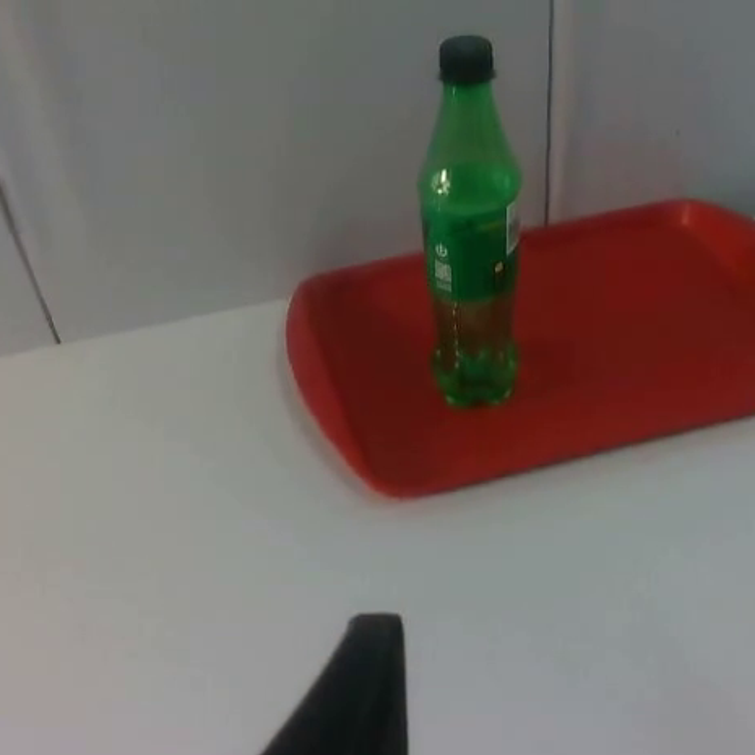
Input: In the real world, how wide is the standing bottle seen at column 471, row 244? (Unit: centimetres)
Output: Maybe 5.7 centimetres.
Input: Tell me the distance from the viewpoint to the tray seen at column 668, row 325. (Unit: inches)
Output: Close to 29.0 inches.
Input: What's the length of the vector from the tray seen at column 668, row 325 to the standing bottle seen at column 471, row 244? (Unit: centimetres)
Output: My estimate is 21.8 centimetres.
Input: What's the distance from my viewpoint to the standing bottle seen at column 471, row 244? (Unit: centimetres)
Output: It's about 58.4 centimetres away.
